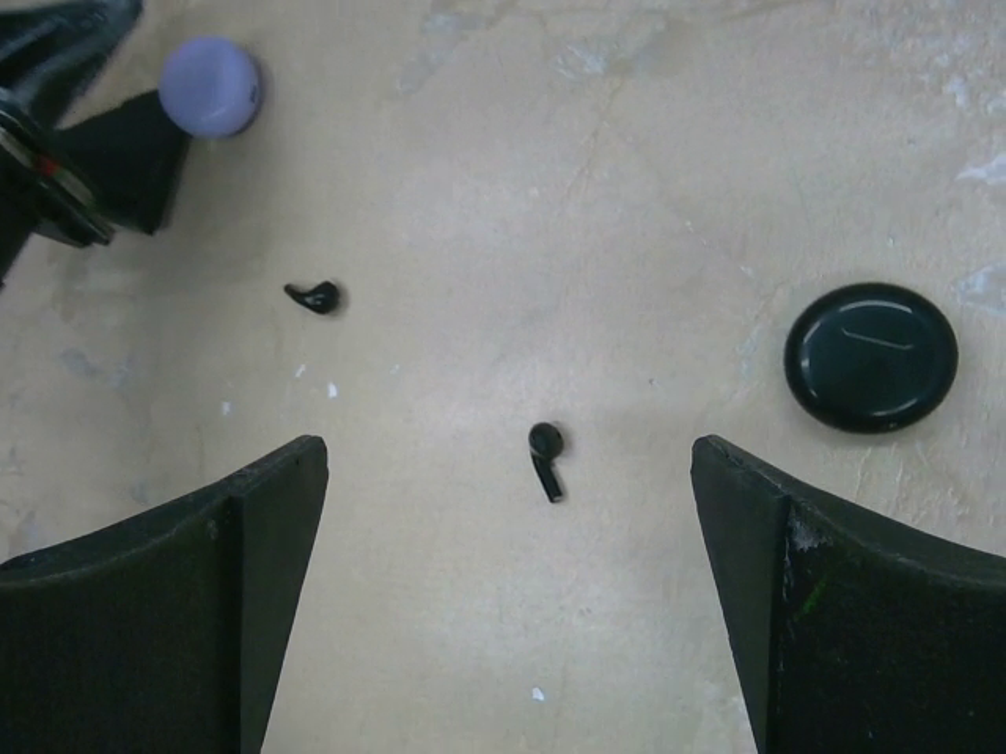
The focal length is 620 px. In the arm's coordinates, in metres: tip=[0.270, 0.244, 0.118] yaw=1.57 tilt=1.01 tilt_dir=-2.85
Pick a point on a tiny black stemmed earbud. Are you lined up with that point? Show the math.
Tiny black stemmed earbud: pixel (546, 443)
Going straight down, the gripper lands at: (622, 438)
Gap right in the picture: about -0.028 m
Gap up in the picture: about -0.002 m
Picture right, in the arm's axes = (cos(yaw), sin(yaw)) = (cos(1.57), sin(1.57)) = (0.001, 1.000)
Picture up, in the arm's axes = (-sin(yaw), cos(yaw)) = (-1.000, 0.001)
Move = gap right * picture right + gap up * picture up = -0.028 * (0.001, 1.000) + (-0.002) * (-1.000, 0.001) = (0.002, -0.028) m
Target = tip + move = (0.270, 0.244) + (0.002, -0.028) = (0.272, 0.216) m
Distance to move = sqrt(0.002^2 + (-0.028)^2) = 0.028 m
Lined up (within 0.02 m)? 0.028 >= 0.02, so no
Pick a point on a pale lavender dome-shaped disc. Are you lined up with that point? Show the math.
Pale lavender dome-shaped disc: pixel (211, 85)
Going straight down, the gripper lands at: (622, 438)
Gap right in the picture: about -0.193 m
Gap up in the picture: about 0.171 m
Picture right, in the arm's axes = (cos(yaw), sin(yaw)) = (cos(1.57), sin(1.57)) = (0.001, 1.000)
Picture up, in the arm's axes = (-sin(yaw), cos(yaw)) = (-1.000, 0.001)
Move = gap right * picture right + gap up * picture up = -0.193 * (0.001, 1.000) + 0.171 * (-1.000, 0.001) = (-0.171, -0.193) m
Target = tip + move = (0.270, 0.244) + (-0.171, -0.193) = (0.099, 0.051) m
Distance to move = sqrt((-0.171)^2 + (-0.193)^2) = 0.258 m
Lined up (within 0.02 m)? 0.258 >= 0.02, so no
